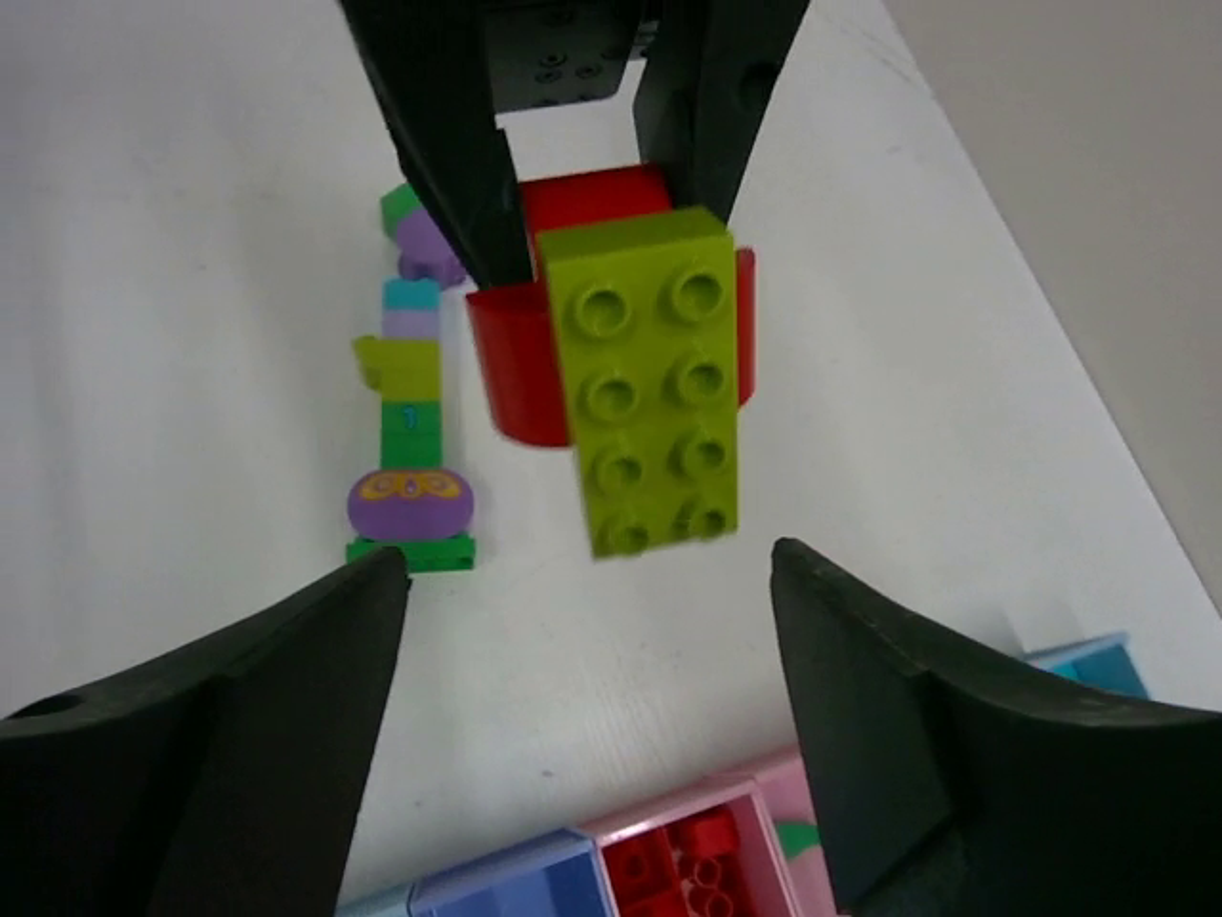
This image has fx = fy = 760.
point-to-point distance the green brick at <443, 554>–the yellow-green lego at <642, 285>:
28.2 cm.
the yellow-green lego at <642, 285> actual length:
6.3 cm.
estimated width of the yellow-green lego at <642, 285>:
3.0 cm.
